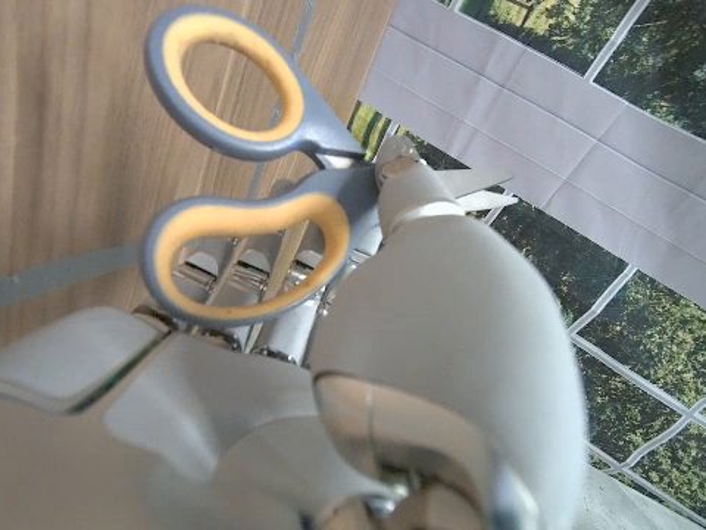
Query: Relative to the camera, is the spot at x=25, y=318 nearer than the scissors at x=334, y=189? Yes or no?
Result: No.
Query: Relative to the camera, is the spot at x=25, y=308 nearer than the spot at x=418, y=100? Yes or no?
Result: Yes.
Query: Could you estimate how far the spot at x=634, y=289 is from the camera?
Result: Roughly 52.4 centimetres.
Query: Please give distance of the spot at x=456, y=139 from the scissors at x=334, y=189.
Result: Roughly 46.8 centimetres.
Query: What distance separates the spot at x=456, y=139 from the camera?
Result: Roughly 52.7 centimetres.
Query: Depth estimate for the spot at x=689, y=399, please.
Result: Roughly 54.1 centimetres.
